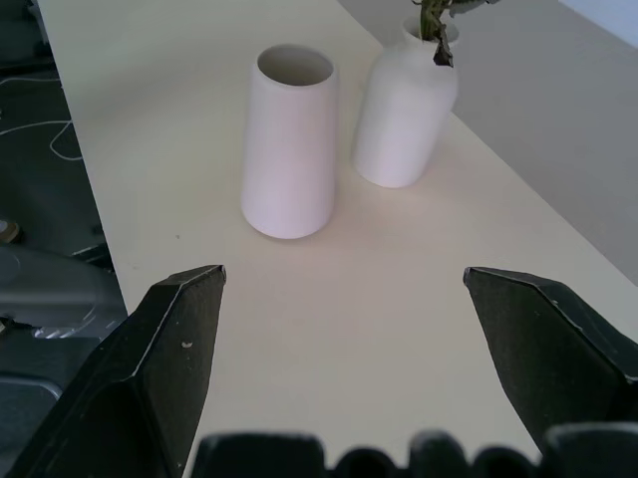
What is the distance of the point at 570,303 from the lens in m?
0.070

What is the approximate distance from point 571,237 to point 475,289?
366mm

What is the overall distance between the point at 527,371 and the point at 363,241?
0.276m

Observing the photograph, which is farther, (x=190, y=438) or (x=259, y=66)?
(x=259, y=66)

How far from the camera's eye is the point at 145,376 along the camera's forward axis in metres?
0.058

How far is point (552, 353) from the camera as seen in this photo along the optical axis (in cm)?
7.0

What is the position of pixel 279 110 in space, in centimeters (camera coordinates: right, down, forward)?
(-2.2, -8.1, 24.8)

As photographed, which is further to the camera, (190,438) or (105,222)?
(105,222)

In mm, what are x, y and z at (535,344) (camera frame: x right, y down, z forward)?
(43, 20, 75)

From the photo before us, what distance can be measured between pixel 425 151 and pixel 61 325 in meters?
0.482

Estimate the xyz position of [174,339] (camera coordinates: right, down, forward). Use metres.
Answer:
(-0.024, 0.018, 0.069)

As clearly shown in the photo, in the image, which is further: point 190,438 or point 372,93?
point 372,93

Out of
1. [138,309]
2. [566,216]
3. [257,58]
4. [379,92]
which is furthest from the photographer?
[566,216]

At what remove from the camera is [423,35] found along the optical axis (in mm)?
289

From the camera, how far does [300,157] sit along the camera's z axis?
0.278 m

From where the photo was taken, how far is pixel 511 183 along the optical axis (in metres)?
0.423

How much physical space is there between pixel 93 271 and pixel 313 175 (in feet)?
1.274

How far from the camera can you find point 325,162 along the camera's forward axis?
29.7 centimetres

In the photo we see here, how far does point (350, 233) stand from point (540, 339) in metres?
0.284

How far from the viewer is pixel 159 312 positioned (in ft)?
0.226

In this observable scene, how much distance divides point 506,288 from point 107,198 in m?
0.345

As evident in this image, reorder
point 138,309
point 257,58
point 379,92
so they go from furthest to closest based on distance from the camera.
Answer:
point 379,92 > point 257,58 > point 138,309

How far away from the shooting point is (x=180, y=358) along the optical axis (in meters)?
0.072
